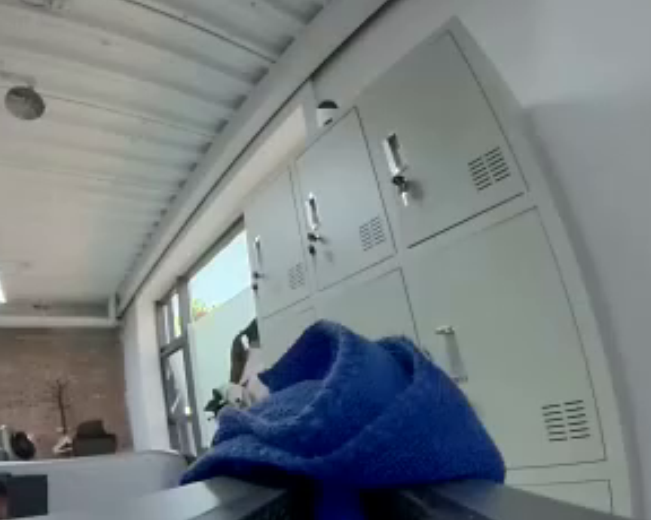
How far is pixel x=523, y=204 from me, looking through this camera? Use a full sentence.
Along the camera's viewing axis, pixel x=523, y=204 is 529 mm out.

Can you see whether pixel x=39, y=353 or pixel x=263, y=453 is farther from the camera? Use a full sentence.
Comparing how far pixel x=39, y=353 and pixel x=263, y=453 are from the camera, the farther is pixel x=39, y=353.

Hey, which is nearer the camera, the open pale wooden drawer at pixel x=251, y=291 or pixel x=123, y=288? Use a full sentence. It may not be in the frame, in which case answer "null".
null

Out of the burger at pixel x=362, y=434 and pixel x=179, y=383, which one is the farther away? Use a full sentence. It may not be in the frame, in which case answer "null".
null

